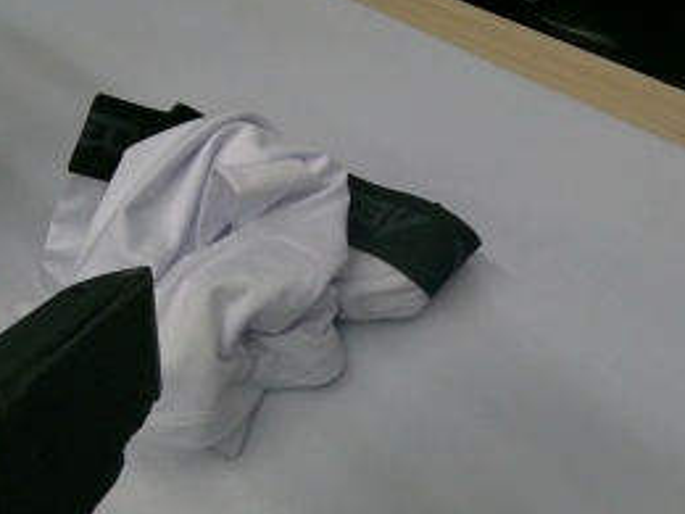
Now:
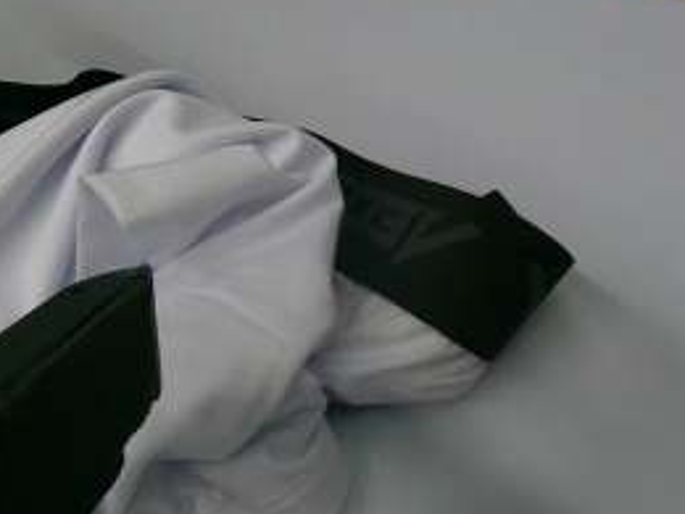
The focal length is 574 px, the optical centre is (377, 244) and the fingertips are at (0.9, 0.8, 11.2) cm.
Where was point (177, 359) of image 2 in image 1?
[265, 269]
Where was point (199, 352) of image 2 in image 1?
[276, 266]
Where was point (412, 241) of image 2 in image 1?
[388, 224]
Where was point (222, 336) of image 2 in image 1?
[288, 259]
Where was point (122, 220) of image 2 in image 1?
[237, 191]
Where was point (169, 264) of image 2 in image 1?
[250, 223]
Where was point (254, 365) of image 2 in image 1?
[307, 275]
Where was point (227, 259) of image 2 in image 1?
[286, 222]
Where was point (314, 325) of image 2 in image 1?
[338, 259]
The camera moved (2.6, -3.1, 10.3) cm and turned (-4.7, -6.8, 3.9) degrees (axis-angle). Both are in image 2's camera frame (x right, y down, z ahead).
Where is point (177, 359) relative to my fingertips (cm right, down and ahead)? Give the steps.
In image 1: (265, 269)
Lens distortion: small
With the camera's turn undone = (265, 269) rotated by (4.7, 6.8, -3.9) degrees = (335, 227)
Shift in x = 335 − 177 = 158 px
Pixels from centre = 335 − 377 = -42 px
Depth = (focal length × move right − pixels from centre × move ahead) ÷ shift = (574 × 2.6 − (-42) × 10.3) ÷ 158 = (1492.4 − (-432.6)) ÷ 158 = 1925 ÷ 158 = 12.2 cm
Right of the camera = (x − centre x) × depth ÷ focal length = (177 − 377) × 12.2 ÷ 574 = -4.3 cm
Down from the camera = (y − centre y) × depth ÷ focal length = (359 − 244) × 12.2 ÷ 574 = 2.4 cm
Offset = (right, down, depth) − fingertips = (-4.3, 2.4, 12.2) − (0.9, 0.8, 11.2) = (-5.2, 1.6, 1.0) cm
If I closed now, would that point be between the fingertips? no
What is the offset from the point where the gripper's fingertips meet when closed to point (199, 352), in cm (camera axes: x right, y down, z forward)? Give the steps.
In image 1: (276, 266)
Lens distortion: small
With the camera's turn undone = (276, 266) rotated by (4.7, 6.8, -3.9) degrees = (345, 223)
Shift in x = 345 − 199 = 146 px
Pixels from centre = 345 − 377 = -32 px
Depth = (focal length × move right − pixels from centre × move ahead) ÷ shift = (574 × 2.6 − (-32) × 10.3) ÷ 146 = (1492.4 − (-329.6)) ÷ 146 = 1822 ÷ 146 = 12.5 cm
Right of the camera = (x − centre x) × depth ÷ focal length = (199 − 377) × 12.5 ÷ 574 = -3.9 cm
Down from the camera = (y − centre y) × depth ÷ focal length = (352 − 244) × 12.5 ÷ 574 = 2.4 cm
Offset = (right, down, depth) − fingertips = (-3.9, 2.4, 12.5) − (0.9, 0.8, 11.2) = (-4.8, 1.6, 1.3) cm
If I closed now, would that point be between the fingertips? no
